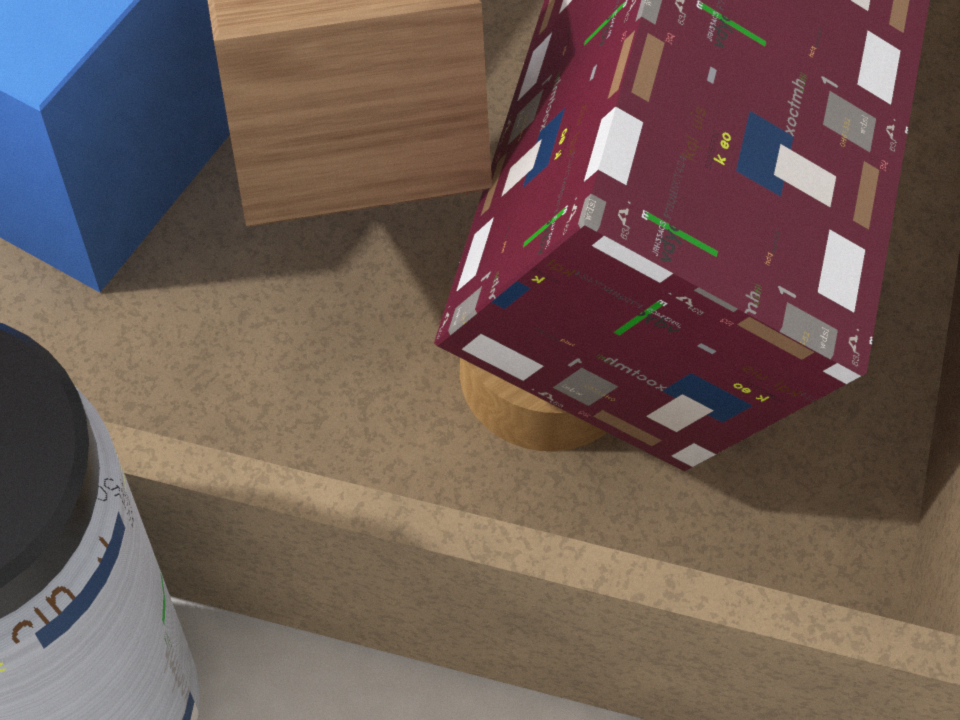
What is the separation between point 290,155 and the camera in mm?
415

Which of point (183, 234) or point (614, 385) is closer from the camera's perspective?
point (614, 385)

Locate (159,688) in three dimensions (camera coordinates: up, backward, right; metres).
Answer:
(-0.072, -0.376, -0.070)

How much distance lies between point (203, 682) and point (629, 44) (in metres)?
0.190

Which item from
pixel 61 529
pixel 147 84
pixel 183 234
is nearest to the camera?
pixel 61 529

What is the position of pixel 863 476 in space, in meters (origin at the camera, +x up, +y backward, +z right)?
(-0.031, -0.461, 0.103)

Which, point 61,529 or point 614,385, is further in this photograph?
point 614,385

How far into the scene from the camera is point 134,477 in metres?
0.379

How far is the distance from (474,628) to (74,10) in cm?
17.9

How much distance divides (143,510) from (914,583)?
0.195m

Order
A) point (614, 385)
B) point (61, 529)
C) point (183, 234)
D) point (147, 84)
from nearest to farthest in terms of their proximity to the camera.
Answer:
point (61, 529) < point (614, 385) < point (147, 84) < point (183, 234)

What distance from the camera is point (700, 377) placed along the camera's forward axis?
396 mm

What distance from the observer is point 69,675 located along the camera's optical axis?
1.072ft

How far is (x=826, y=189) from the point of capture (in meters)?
0.393

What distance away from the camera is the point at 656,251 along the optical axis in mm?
363

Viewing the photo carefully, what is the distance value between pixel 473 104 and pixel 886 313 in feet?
0.473

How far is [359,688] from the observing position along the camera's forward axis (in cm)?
43.5

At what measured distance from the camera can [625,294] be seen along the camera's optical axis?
0.375 metres

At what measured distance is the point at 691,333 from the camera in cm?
38.1

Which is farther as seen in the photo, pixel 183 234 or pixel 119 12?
pixel 183 234

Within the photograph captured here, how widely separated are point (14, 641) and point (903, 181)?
0.309 m

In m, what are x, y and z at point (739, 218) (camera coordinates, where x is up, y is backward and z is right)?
(0.031, -0.377, 0.057)

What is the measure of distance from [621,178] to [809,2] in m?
0.083
